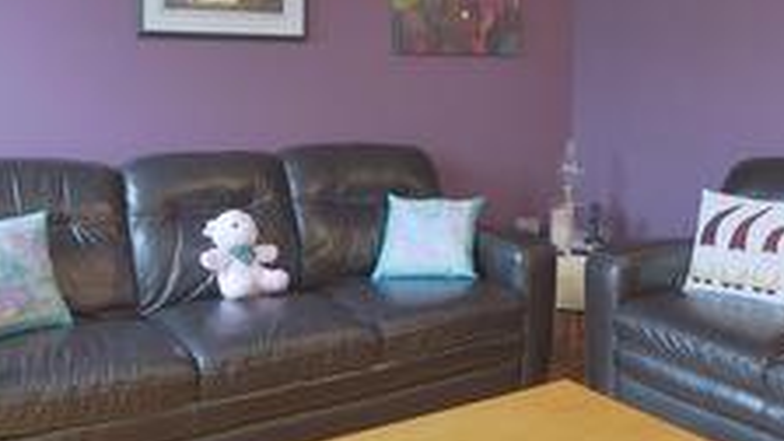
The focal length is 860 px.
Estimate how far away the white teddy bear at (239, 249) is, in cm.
287.3
